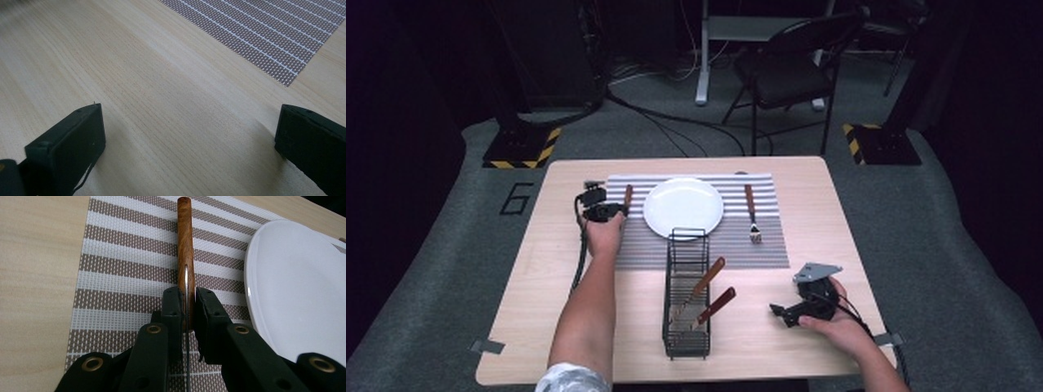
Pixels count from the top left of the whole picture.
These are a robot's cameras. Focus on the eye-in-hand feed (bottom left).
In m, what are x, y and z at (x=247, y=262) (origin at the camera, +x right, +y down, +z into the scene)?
(0.058, -0.024, 0.136)

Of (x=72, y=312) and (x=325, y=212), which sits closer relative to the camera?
(x=72, y=312)

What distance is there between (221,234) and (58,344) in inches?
5.96

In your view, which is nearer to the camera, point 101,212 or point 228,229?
point 101,212

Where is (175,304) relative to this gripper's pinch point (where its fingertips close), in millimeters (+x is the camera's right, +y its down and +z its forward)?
(-9, -2, -31)

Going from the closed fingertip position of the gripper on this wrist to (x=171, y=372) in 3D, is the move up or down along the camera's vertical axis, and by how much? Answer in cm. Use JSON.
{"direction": "down", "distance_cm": 3.6}

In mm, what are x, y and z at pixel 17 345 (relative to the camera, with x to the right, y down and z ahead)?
(-71, 23, 80)

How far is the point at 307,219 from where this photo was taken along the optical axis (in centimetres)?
25.7

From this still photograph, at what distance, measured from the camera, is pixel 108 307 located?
101 mm

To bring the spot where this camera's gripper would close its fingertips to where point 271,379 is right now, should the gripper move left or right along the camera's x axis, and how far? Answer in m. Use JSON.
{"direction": "right", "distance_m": 0.018}

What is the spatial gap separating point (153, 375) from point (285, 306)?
0.150m

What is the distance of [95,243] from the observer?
112 mm

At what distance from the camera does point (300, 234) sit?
193 mm

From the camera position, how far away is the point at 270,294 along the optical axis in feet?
0.504

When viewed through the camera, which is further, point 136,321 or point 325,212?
point 325,212

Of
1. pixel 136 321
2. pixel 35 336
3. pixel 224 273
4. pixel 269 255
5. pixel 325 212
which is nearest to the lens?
pixel 35 336

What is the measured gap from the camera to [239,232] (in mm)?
177

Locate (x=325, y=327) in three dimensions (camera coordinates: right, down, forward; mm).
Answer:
(147, 32, 170)

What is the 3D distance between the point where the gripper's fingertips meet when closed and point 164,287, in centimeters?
2.1

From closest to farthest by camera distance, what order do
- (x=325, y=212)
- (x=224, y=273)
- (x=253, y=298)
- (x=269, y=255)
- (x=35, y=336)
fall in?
(x=35, y=336) → (x=253, y=298) → (x=224, y=273) → (x=269, y=255) → (x=325, y=212)

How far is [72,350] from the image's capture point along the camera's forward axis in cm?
8.7

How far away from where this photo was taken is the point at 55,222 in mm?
107

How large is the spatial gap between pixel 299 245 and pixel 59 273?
0.751 feet

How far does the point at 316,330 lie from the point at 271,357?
0.148 m

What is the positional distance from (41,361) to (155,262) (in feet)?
0.276

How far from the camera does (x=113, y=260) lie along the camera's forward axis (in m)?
0.113

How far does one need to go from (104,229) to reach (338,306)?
24.4 centimetres
